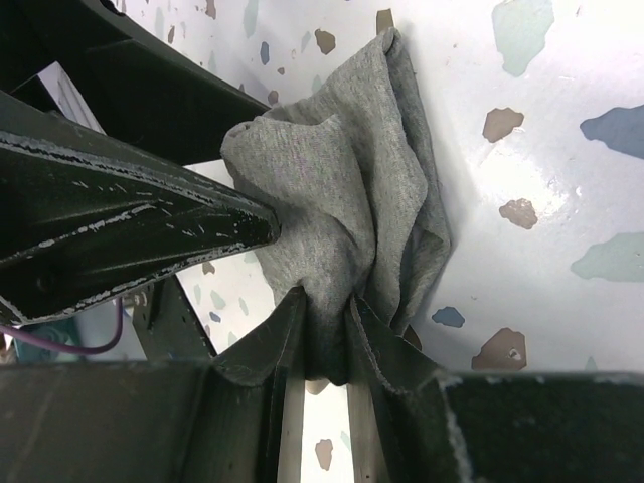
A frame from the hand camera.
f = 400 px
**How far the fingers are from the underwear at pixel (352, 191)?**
4.4 centimeters.

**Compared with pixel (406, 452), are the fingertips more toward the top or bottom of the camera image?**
Top.

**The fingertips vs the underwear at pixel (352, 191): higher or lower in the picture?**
Lower.

